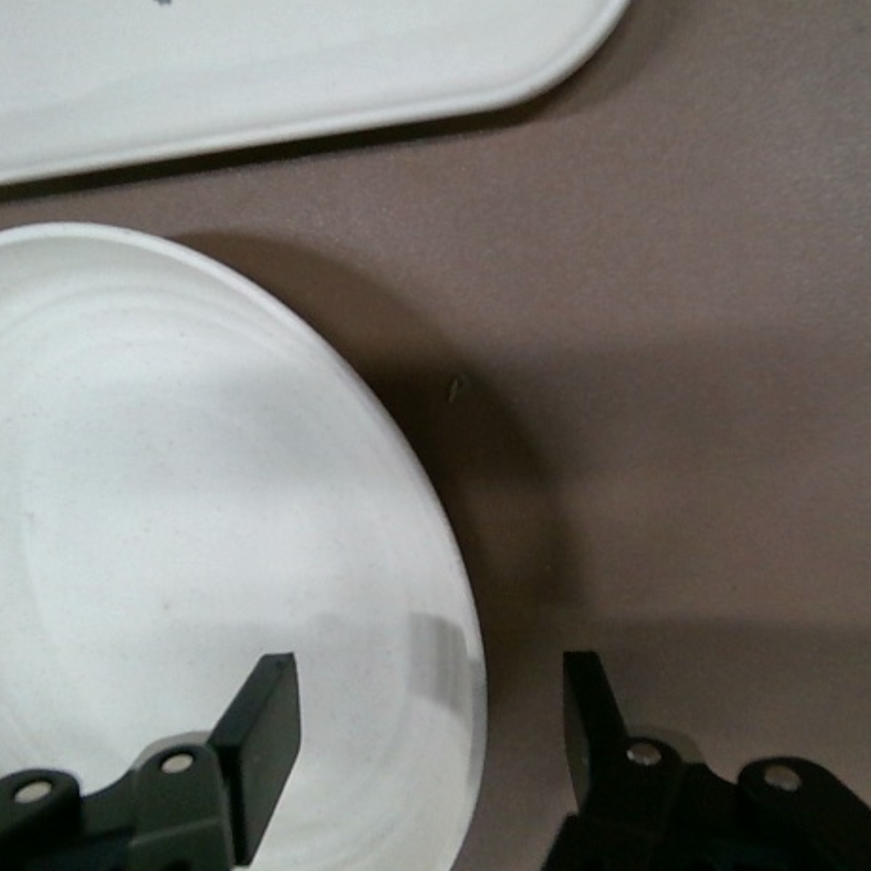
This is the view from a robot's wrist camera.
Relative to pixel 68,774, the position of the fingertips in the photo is higher.
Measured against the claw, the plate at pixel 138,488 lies left.
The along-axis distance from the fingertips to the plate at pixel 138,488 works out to 1.5in.
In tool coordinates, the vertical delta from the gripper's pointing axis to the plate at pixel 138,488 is 1.5in up.
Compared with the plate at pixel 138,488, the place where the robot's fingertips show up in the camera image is lower.
